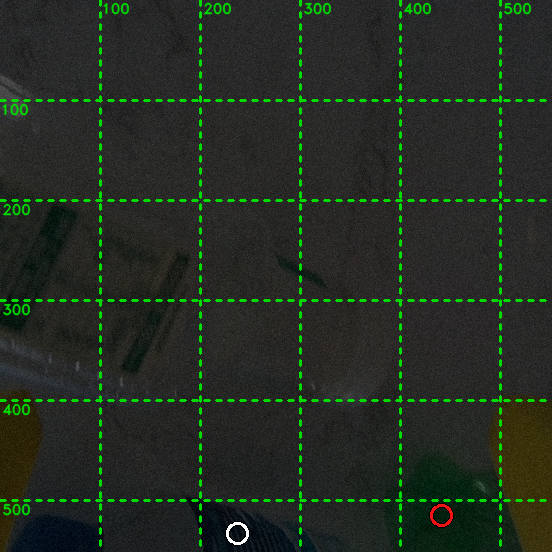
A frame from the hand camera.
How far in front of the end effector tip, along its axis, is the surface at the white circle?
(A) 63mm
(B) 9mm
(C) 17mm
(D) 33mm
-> (D) 33mm
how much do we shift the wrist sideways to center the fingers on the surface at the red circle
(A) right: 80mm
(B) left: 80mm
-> (A) right: 80mm
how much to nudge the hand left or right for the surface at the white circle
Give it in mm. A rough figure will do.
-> Left: 10mm
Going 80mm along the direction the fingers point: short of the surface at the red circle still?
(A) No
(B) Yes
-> (A) No
